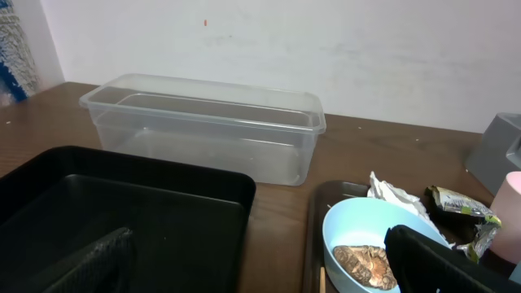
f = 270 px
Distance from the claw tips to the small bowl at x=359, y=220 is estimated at 23.4 cm.
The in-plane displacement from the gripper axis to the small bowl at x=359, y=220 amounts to 10.9 cm right and 13.2 cm down.
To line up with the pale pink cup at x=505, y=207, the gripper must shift right.
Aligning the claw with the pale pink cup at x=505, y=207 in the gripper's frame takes 25.7 cm right and 10.6 cm down.
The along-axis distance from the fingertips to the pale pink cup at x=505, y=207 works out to 15.0 cm.
